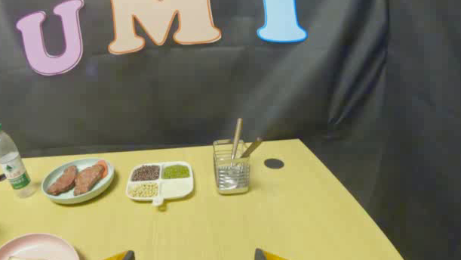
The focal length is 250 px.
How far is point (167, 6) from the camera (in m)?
0.618
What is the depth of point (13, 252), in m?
0.355
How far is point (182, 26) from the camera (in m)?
0.658
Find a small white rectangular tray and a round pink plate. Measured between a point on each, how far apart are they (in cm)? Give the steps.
Small white rectangular tray: pixel (176, 188), depth ≈ 57.0 cm
Round pink plate: pixel (35, 245), depth ≈ 38.2 cm
Gap in the image plane ≈ 29.6 cm
Depth gap = 57.0 - 38.2 = 18.8 cm
Total distance = √(gap in the image plane² + depth gap²) = √(29.6² + 18.8²) = 35.1 cm
